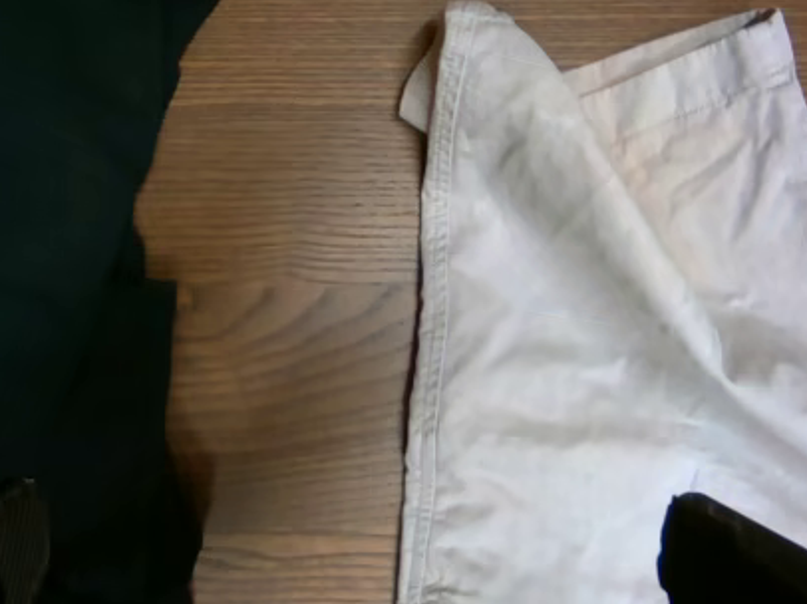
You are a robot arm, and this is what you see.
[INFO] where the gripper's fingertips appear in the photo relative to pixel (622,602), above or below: above
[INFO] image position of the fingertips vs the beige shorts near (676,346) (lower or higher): lower
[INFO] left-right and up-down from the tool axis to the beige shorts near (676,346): right 16 centimeters / down 10 centimeters
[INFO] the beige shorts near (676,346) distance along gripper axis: 21 centimeters
